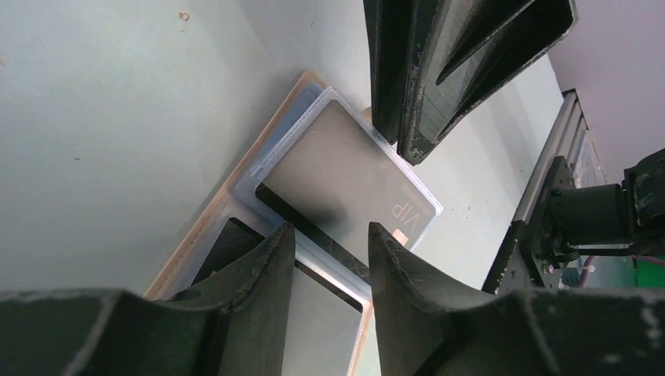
From where the picture was taken, pixel (478, 64) is about 13.6 cm away.
Pixel (478, 64) lies at a distance from pixel (565, 91) of about 57.7 cm.
Pixel (405, 316) lies at roughly 6.9 cm from the camera.
Measured from the camera, pixel (532, 258) sits behind pixel (211, 66) by 16.9 cm.
In the comparison between pixel (5, 278) and pixel (565, 91), the closer to the camera is pixel (5, 278).
Seen from the camera, pixel (87, 27) lies at a depth of 11.9 cm.
Taking depth into account, pixel (87, 27) and pixel (5, 278) are 8.7 cm apart.
